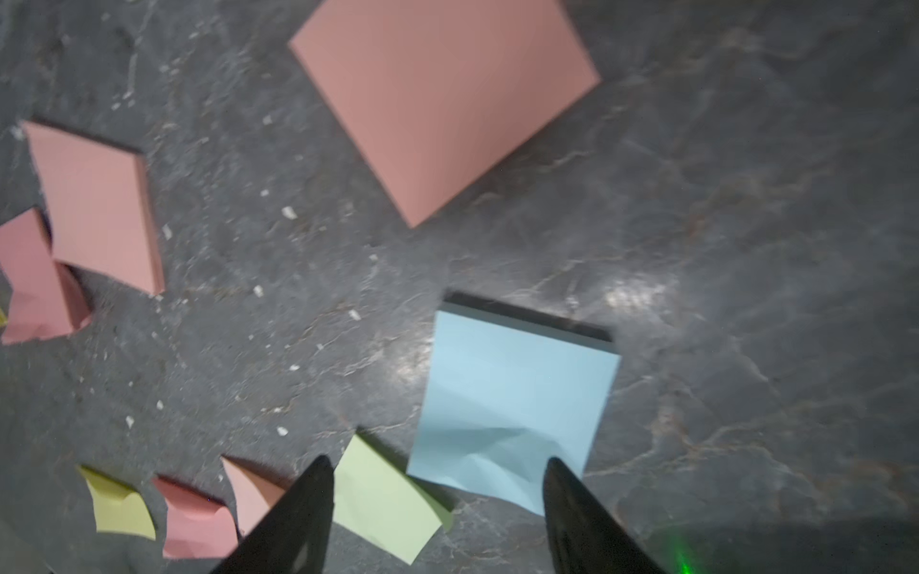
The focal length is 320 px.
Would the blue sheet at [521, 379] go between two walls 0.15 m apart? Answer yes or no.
yes
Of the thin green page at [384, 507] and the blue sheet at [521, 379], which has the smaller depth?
The nearer one is the blue sheet.
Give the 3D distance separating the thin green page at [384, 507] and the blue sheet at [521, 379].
Straight line: 14.2 cm.
